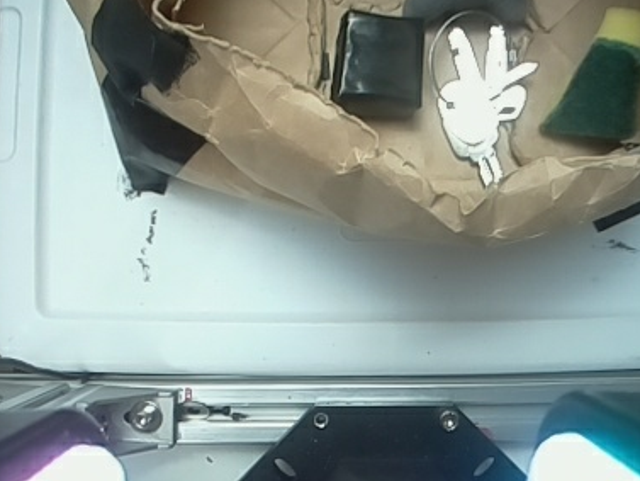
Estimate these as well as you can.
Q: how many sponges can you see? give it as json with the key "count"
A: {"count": 1}
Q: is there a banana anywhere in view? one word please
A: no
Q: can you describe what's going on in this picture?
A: a crumpled brown paper or cardboard container with black tape on it sits on a white plastic surface, holding a shiny black block, a bunch of keys on a ring and a green and yellow sponge. along the bottom edge there's a metal rail with a screw, a black plate and two bright lights, one purplish and one bluish.
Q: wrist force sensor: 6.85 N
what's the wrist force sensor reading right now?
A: the wrist force sensor reads 6.85 N.
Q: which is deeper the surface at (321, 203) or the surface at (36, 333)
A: The surface at (36, 333).
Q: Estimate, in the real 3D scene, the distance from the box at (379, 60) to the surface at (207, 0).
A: Roughly 100 millimetres.
